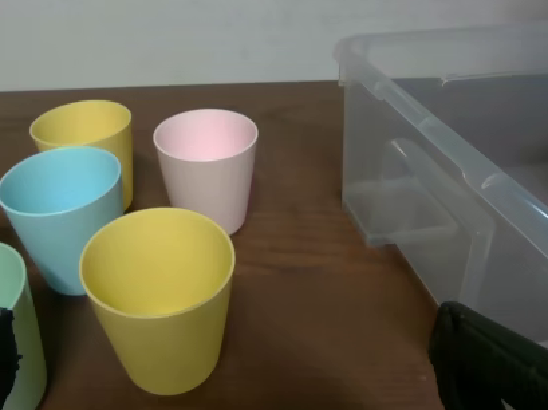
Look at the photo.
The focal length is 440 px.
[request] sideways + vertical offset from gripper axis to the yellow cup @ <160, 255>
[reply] left: 3.1 cm, down: 8.1 cm
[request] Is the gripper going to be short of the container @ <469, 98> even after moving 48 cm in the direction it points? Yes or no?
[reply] no
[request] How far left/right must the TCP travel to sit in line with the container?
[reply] right: 20.8 cm
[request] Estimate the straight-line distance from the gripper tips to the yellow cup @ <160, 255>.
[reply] 16.1 cm
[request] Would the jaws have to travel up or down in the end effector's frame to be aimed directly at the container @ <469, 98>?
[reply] down
